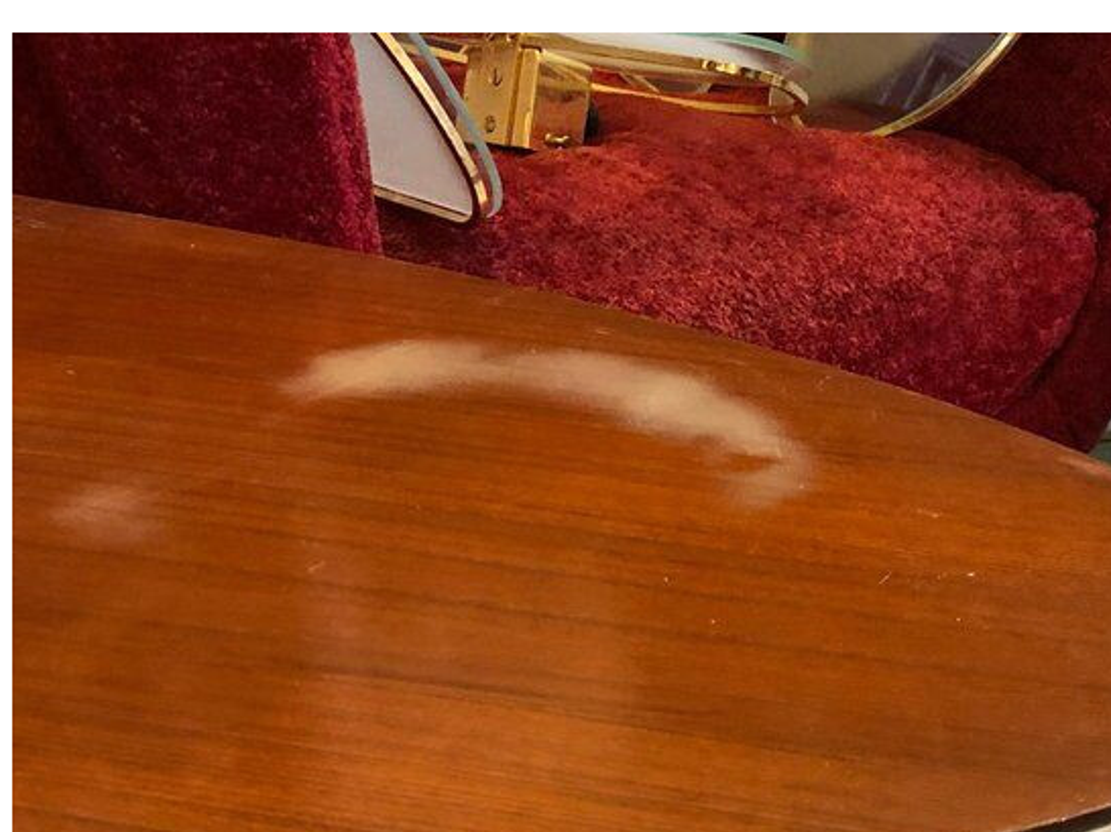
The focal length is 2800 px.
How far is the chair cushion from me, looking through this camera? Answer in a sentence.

The camera is 1.89 m from the chair cushion.

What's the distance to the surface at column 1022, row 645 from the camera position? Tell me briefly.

1.18 m, roughly.

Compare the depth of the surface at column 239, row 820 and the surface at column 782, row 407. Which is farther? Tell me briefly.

Probably the surface at column 782, row 407.

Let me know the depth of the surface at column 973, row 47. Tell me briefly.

About 2.00 m from the camera.

